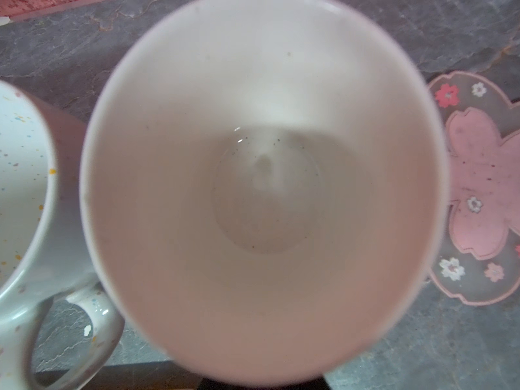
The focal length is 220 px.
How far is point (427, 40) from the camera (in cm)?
17.8
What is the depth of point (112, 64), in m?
0.202
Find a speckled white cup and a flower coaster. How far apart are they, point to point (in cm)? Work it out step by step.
Speckled white cup: pixel (16, 274), depth ≈ 7.0 cm
Flower coaster: pixel (510, 233), depth ≈ 14.8 cm
Difference in the image plane ≈ 24.9 cm
Depth difference = 14.8 - 7.0 = 7.8 cm
Straight-line distance = sqrt(difference in the image plane^2 + depth difference^2) = sqrt(24.9^2 + 7.8^2) = 26.1 cm
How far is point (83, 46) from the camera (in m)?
0.209
